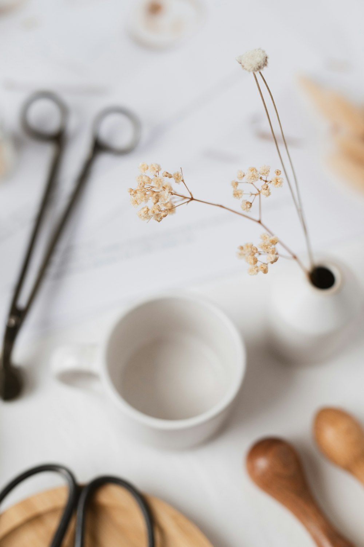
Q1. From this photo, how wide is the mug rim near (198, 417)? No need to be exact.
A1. 7cm

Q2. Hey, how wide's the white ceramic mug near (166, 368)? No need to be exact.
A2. 9cm

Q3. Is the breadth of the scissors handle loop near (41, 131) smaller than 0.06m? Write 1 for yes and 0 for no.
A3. 1

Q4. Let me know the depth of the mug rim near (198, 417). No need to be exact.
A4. 38cm

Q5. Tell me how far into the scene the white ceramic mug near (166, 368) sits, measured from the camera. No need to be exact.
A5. 44cm

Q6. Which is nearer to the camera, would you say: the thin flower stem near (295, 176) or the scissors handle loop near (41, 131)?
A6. the thin flower stem

